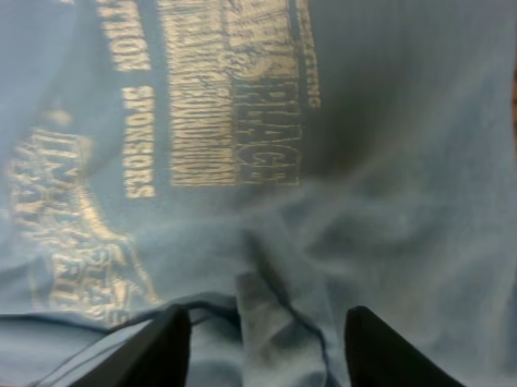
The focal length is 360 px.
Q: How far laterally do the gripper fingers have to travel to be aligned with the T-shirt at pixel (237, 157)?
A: 0.5 inches to the left
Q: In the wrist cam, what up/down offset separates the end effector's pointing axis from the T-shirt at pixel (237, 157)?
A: 1.0 inches up
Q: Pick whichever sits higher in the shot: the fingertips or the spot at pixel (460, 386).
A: the fingertips
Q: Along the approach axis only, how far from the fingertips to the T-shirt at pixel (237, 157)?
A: 2.6 inches
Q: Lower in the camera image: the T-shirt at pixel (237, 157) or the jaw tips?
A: the jaw tips
